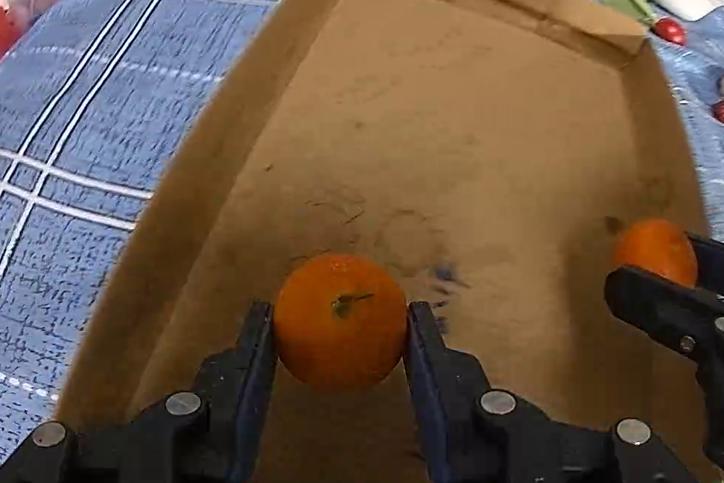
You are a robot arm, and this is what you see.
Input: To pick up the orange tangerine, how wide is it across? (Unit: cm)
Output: 3.2
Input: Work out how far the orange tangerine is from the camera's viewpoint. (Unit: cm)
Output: 10.2
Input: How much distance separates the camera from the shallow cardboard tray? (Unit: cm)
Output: 27.0
